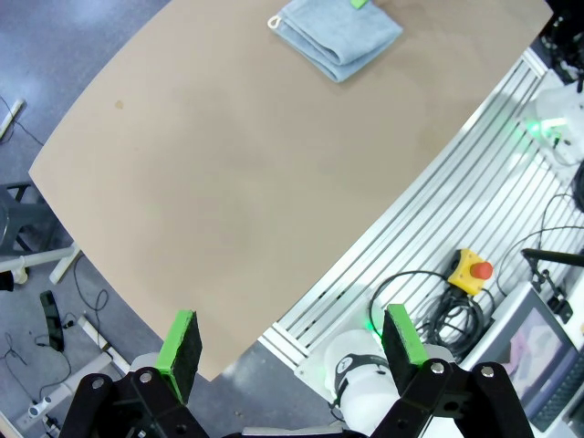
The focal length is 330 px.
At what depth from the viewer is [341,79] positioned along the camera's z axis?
21.04 inches

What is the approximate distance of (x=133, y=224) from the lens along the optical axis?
1.853ft

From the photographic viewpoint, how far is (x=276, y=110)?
21.64 inches

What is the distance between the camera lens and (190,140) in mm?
556

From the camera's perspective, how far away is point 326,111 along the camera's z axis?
54.7 centimetres

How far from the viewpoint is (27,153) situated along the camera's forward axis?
1.466 m

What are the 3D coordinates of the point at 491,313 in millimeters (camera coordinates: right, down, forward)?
(495, 215, 693)

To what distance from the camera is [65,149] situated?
0.563 m

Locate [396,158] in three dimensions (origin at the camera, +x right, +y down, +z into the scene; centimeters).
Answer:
(18.4, -11.7, 54.7)

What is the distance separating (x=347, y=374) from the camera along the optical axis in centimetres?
55.0

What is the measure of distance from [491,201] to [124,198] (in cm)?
79.1

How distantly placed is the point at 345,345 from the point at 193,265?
0.340 m

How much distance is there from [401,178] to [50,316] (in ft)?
6.140

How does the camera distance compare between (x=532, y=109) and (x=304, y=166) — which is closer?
(x=304, y=166)

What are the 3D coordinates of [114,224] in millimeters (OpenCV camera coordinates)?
(-331, -4, 566)

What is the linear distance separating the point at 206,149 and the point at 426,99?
406 mm

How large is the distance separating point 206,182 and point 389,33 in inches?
17.00

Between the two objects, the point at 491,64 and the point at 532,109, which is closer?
the point at 491,64

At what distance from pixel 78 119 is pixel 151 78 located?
179 mm

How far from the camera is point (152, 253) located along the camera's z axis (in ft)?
1.857

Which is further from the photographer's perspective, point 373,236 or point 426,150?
point 373,236
